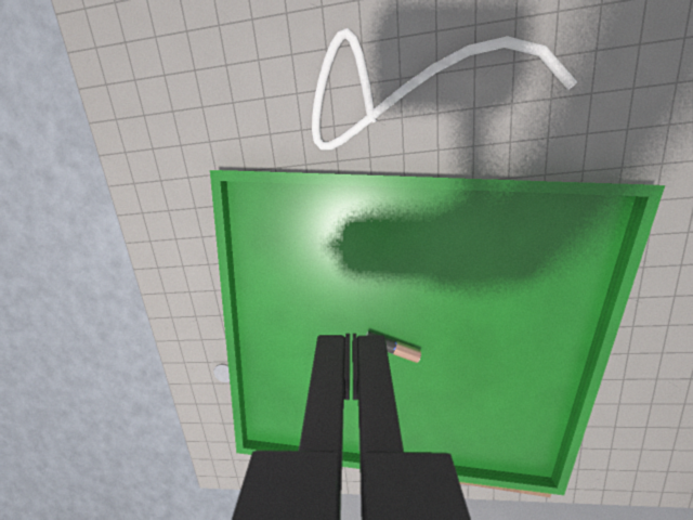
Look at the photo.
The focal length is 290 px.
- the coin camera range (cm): 26.4
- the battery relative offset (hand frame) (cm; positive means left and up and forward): -4.0, -7.0, +7.9
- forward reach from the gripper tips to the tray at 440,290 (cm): 9.1
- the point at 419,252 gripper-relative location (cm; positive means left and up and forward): -5.0, +0.3, +9.7
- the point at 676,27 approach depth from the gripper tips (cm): 10.4
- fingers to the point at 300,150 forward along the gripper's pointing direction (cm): 11.7
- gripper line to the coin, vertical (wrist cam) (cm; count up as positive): -11.5
